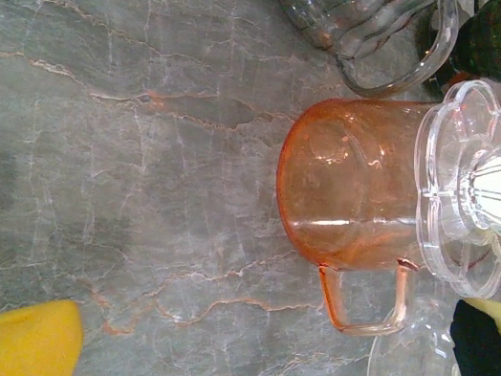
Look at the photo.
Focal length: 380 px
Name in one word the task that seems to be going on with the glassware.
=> Grasping
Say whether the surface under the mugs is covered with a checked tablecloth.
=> No, the surface is bare and grey with a marbled pattern.
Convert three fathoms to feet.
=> 18 feet
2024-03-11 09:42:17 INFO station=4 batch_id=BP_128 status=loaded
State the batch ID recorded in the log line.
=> The batch ID is BP_128.
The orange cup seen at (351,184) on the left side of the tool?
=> No.
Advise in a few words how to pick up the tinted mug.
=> Grip gently; it looks breakable.
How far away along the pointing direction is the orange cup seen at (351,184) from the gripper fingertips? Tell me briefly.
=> About 0.088 metres.
